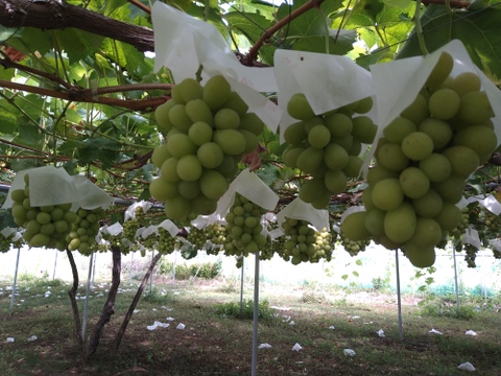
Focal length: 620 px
what depth is the hanging grape bunch seen at x=425, y=165 at
Round it. 22 inches
Estimate the true distance between the individual green grape seen at x=477, y=139 and the hanging grape bunch seen at x=425, y=165. Round it. 2 inches
Jaw opening for the individual green grape seen at x=477, y=139? Round it. 1 inch
